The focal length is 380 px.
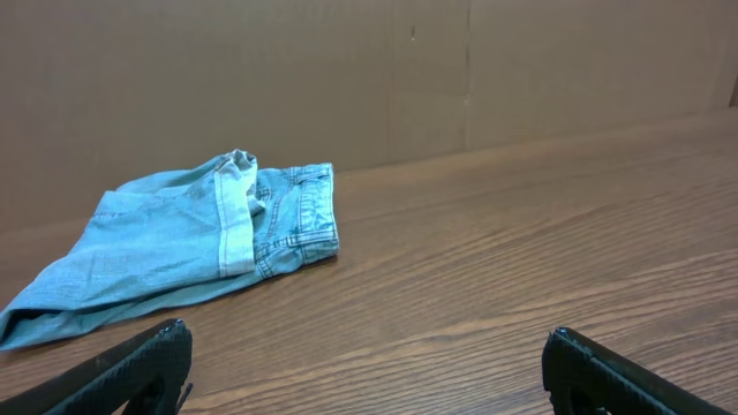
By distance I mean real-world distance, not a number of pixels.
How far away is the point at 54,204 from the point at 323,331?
18.62 inches

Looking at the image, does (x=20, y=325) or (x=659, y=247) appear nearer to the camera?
(x=20, y=325)

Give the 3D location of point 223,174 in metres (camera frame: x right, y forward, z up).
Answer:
(-0.176, 0.449, 0.041)

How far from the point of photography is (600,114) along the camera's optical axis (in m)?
0.753

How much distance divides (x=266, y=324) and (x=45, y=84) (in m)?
0.432

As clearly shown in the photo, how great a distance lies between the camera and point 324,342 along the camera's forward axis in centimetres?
31.8

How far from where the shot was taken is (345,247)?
0.442m

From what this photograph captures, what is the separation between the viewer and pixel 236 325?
0.341 m

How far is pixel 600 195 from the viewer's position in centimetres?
51.7

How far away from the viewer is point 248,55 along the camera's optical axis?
0.524 meters

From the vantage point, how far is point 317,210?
1.370ft

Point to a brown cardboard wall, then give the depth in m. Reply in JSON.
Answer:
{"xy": [345, 80], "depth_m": 0.579}

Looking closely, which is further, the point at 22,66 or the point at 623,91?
the point at 623,91

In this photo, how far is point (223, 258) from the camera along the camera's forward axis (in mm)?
362

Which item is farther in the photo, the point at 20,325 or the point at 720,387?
the point at 20,325

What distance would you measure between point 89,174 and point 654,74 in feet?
3.368

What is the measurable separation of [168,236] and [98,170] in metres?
0.240

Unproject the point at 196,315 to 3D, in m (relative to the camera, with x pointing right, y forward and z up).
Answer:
(-0.166, 0.356, -0.102)
